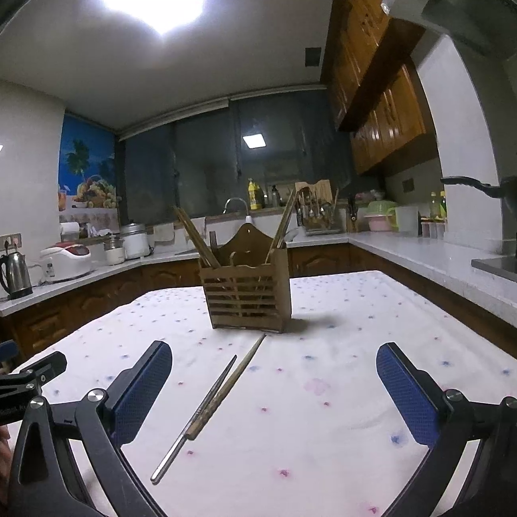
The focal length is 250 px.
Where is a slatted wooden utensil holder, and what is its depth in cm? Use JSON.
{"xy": [246, 292], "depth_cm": 40.5}
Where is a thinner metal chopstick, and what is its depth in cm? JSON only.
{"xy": [175, 449], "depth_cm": 16.3}
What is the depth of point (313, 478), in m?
0.13
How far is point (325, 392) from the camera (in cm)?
23.2
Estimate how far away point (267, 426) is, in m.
0.19
